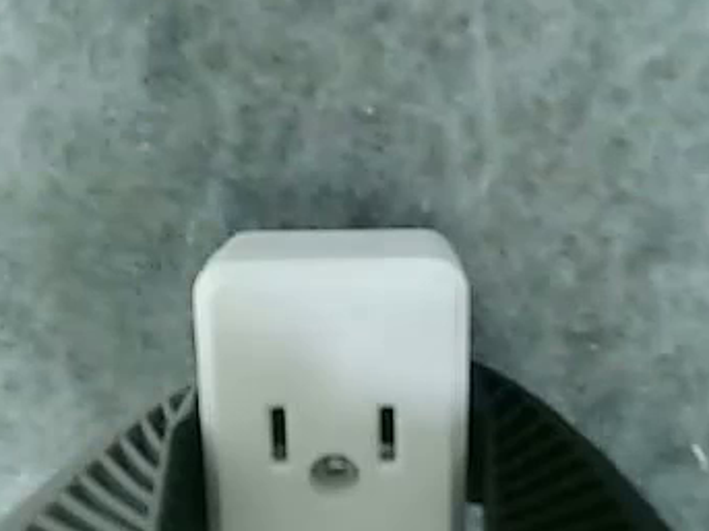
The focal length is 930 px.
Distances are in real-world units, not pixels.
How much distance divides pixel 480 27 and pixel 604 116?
2.1cm

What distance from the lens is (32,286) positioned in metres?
0.157

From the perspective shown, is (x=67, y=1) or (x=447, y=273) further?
(x=67, y=1)

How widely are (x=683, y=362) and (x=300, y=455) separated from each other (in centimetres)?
5.7

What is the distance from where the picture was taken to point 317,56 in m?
0.133

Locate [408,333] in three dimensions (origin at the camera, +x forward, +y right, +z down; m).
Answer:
(0.111, 0.006, 0.008)

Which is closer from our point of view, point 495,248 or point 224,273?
point 224,273

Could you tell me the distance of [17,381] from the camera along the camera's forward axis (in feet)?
0.533

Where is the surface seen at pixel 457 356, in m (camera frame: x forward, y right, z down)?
(0.112, 0.012, 0.011)

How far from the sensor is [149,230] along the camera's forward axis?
149 millimetres

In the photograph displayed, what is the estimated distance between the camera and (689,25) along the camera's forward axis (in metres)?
0.120

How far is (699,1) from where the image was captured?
11.9 centimetres

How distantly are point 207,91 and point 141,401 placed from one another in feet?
0.180

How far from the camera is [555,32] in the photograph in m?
0.124

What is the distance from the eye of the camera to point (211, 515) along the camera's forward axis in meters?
0.121

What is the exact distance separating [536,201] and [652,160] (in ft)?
0.054

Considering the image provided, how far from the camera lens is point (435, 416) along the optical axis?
11.4 centimetres

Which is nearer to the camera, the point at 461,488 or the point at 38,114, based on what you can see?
the point at 461,488

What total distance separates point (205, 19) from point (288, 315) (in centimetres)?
5.1

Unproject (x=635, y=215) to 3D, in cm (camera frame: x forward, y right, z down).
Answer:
(12.9, 3.9, -0.7)

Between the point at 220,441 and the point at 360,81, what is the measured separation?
54 mm
